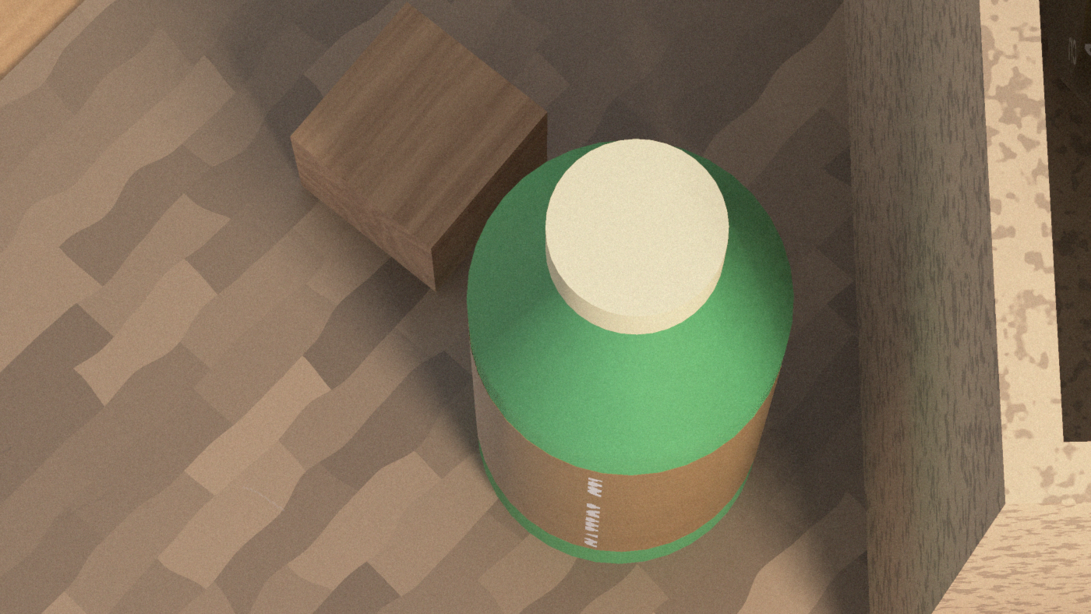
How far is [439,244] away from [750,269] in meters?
0.12

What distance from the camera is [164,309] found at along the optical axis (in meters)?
0.77

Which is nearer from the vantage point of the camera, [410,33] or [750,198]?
[750,198]

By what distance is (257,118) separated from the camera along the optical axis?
0.78m

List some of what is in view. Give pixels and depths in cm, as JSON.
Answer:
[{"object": "block", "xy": [419, 145], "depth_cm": 74.2}]

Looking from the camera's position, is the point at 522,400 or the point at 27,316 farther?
the point at 27,316

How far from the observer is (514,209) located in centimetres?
65.2

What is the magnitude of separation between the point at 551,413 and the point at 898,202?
82 mm

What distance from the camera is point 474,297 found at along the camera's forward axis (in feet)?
2.15

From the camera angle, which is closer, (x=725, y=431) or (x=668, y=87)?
(x=725, y=431)

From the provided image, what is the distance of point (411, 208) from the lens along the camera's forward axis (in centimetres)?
73.9

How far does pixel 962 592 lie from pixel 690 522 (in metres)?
0.12

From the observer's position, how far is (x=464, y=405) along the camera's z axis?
2.516ft

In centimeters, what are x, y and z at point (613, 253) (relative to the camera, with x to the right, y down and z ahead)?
(1.1, -0.9, 60.9)

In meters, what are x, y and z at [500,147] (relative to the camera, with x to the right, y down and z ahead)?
(-0.009, -0.032, 0.742)

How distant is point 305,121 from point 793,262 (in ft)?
0.35

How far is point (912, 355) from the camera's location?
0.66m

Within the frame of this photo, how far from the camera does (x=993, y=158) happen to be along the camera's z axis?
55.1 centimetres
